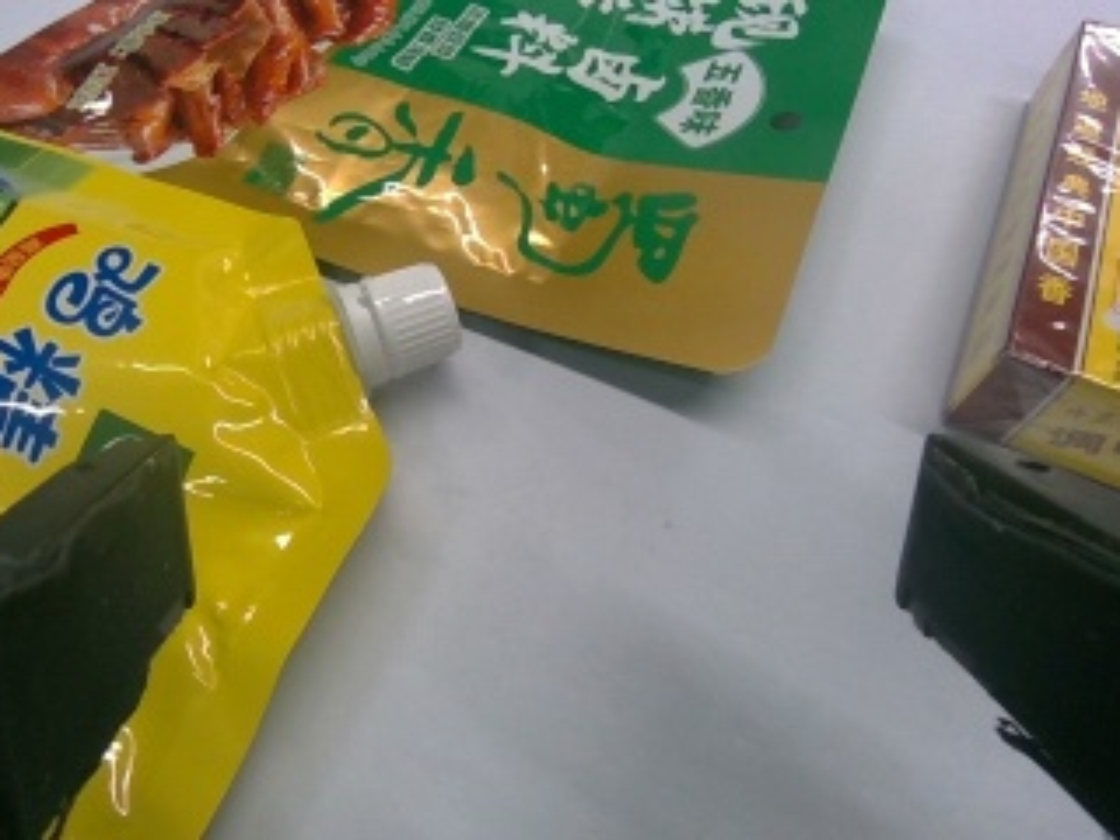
Side to side, the width of the cap is about 22 mm.
From the viewpoint of this photo, the cap is 148 mm away.
